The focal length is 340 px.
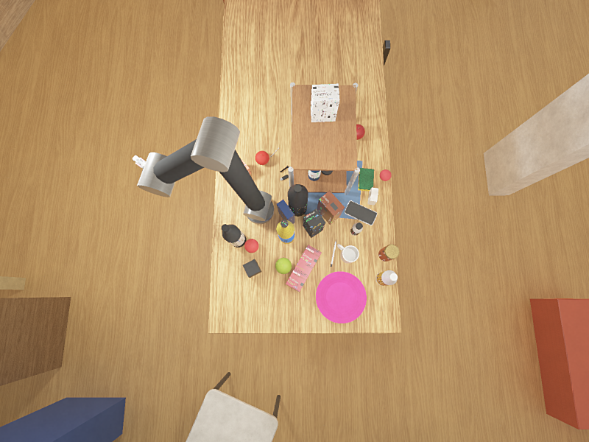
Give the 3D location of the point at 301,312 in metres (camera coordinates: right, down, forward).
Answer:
(0.032, 0.420, 1.542)

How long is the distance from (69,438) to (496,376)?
104.02 inches

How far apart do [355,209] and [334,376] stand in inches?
52.88

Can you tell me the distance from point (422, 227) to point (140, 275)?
7.065ft

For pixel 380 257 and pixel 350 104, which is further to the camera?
pixel 380 257

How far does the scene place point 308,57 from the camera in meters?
1.822

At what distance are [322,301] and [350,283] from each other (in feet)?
0.504

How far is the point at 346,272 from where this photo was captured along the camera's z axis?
155.3cm

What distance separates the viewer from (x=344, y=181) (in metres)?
1.660

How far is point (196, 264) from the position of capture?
8.274ft

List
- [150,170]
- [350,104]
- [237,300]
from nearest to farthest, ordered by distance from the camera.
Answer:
[150,170] < [350,104] < [237,300]

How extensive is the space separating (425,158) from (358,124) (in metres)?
1.237

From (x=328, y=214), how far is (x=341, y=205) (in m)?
0.081

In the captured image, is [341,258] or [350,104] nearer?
[350,104]

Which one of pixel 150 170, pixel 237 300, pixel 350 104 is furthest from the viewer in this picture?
pixel 237 300

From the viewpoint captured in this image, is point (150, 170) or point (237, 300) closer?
point (150, 170)

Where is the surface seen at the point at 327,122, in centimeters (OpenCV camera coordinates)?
(13.6, -40.7, 139.4)

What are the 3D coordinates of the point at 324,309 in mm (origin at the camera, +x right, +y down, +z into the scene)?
(136, 400, 1530)

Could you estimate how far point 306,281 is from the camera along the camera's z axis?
1.572m

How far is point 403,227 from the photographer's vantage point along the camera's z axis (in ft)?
8.409

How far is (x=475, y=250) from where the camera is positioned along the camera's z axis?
2.520 m

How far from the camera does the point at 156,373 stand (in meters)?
2.366

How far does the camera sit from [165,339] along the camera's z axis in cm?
241.2
